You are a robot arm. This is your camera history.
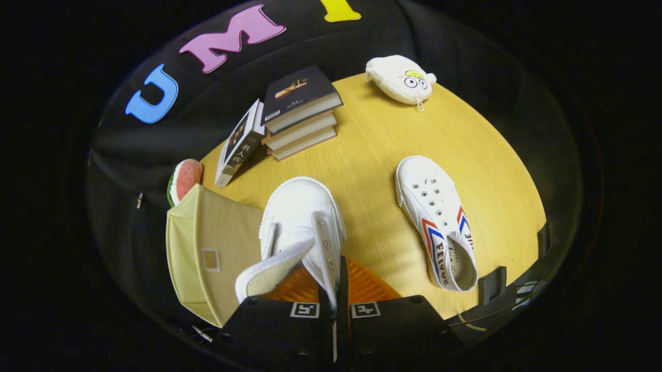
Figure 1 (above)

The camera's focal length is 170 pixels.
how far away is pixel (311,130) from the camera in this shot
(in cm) around 34.6 centimeters
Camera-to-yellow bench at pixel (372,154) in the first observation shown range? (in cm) around 32.5 centimeters
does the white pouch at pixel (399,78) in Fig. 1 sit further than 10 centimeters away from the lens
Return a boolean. true
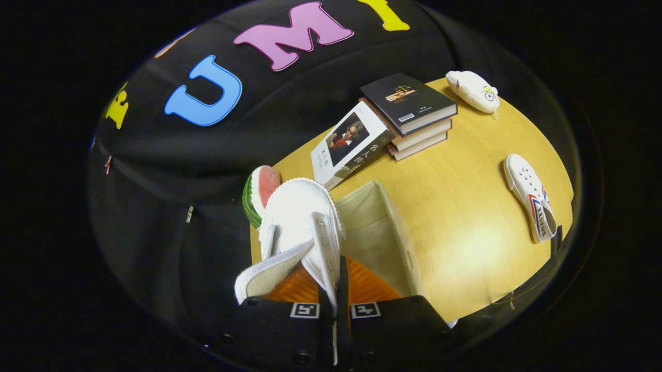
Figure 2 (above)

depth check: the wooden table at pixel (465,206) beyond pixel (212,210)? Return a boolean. false
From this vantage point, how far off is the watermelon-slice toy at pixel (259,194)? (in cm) around 47.0 centimeters
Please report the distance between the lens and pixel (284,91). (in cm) around 51.2 centimeters
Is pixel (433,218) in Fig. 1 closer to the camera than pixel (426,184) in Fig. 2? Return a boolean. true
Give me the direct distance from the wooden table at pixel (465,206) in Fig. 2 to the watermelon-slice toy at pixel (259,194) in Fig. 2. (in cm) around 54.0 centimeters
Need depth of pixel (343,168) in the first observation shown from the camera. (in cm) around 33.8 centimeters
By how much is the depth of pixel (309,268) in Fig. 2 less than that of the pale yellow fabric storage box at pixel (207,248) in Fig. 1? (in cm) 7.3 centimeters
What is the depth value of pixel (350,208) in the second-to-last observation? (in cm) around 30.1 centimeters
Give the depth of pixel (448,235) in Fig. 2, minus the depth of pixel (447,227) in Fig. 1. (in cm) 11.6 centimeters
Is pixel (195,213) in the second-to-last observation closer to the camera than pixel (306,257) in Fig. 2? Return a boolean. false
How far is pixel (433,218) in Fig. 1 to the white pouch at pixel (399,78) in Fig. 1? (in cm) around 34.5 centimeters
